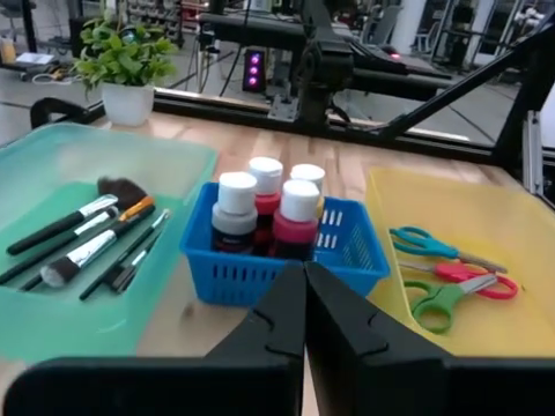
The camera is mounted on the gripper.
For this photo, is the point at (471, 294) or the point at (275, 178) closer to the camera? The point at (275, 178)
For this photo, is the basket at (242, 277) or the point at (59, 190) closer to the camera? The basket at (242, 277)
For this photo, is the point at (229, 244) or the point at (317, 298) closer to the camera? The point at (317, 298)
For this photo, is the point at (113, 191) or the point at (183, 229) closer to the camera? The point at (183, 229)
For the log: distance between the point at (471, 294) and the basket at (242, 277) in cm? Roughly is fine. Around 23cm
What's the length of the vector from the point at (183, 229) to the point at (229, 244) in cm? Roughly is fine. Around 6cm
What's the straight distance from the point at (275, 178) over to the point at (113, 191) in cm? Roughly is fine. Around 21cm
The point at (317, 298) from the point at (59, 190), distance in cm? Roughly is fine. Around 42cm
